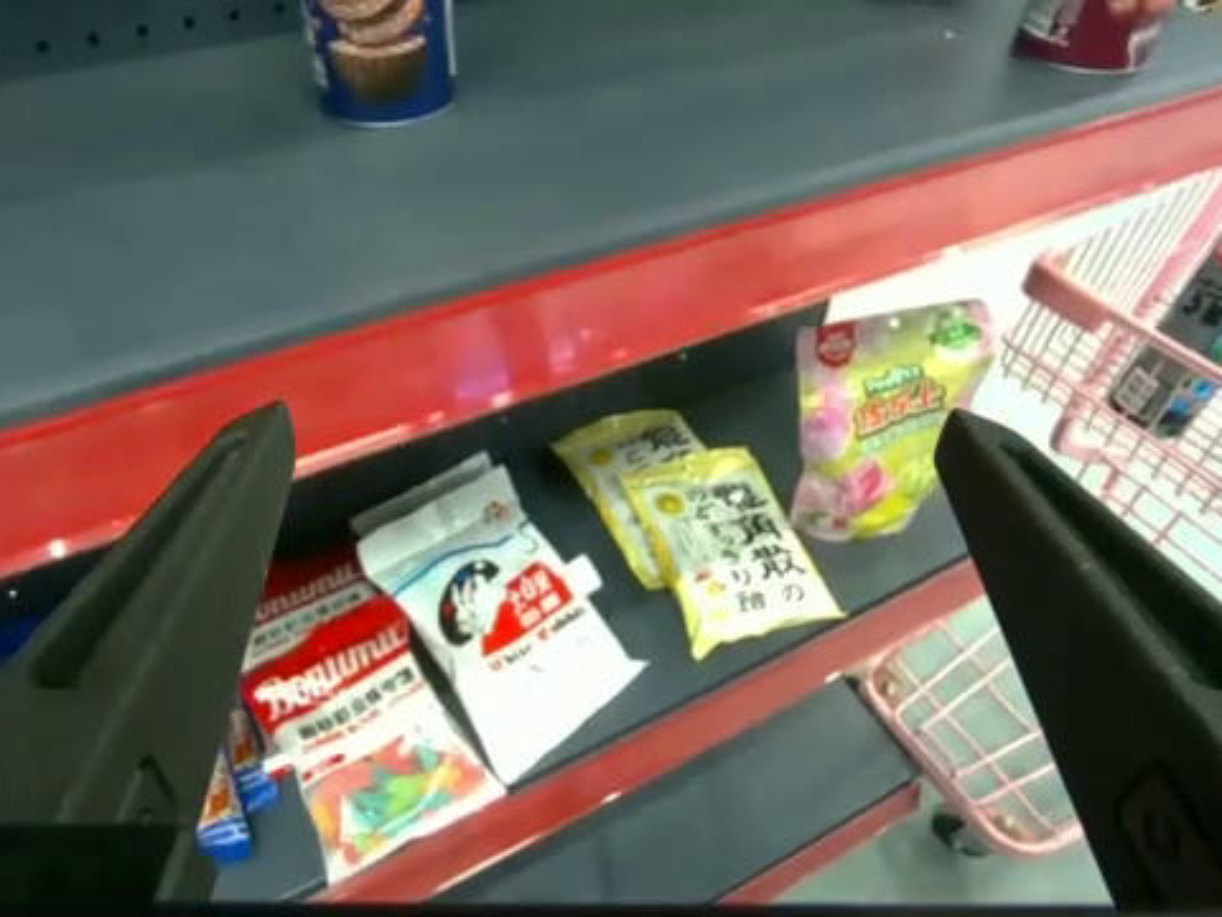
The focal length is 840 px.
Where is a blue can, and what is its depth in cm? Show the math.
Pixel: (352, 59)
Edges: (311, 62), (454, 62)
Size in the image = 454 − 311 = 143 px
Actual size ≈ 6.4 cm
Depth = focal length × actual size ÷ size in the image = 840 × 6.4 ÷ 143 = 37.6 cm
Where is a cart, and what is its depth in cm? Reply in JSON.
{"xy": [912, 678], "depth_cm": 108.1}
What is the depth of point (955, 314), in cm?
66.9
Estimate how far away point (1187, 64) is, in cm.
41.4
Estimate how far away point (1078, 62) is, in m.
0.420
